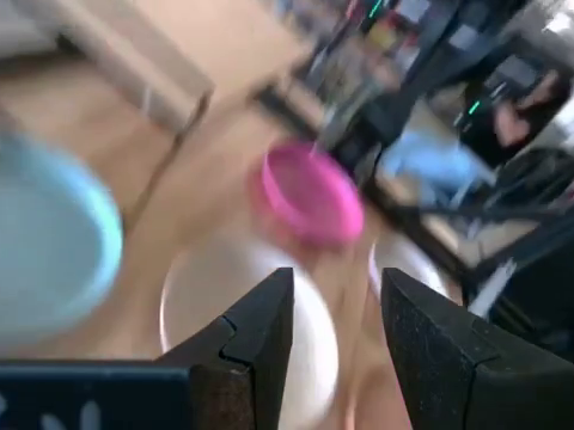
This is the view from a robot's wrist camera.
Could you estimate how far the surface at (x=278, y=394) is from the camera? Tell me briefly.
Around 3.2 inches.
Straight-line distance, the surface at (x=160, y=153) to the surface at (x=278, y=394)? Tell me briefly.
~17.8 inches
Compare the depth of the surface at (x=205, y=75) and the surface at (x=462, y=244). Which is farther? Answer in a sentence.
The surface at (x=462, y=244) is farther.
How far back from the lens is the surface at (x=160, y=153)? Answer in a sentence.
I'd estimate 19.3 inches.
